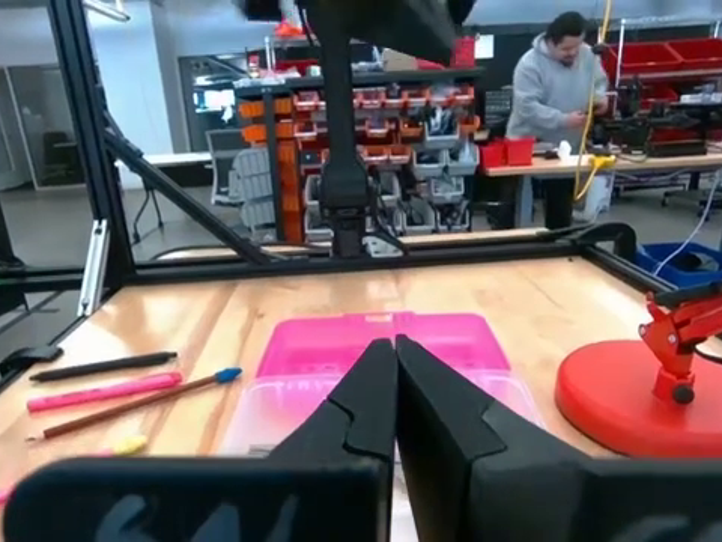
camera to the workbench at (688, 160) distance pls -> Roughly 224.6 cm
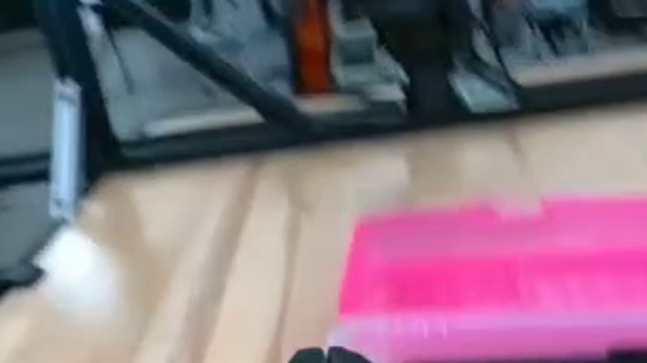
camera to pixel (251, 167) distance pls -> Roughly 69.1 cm
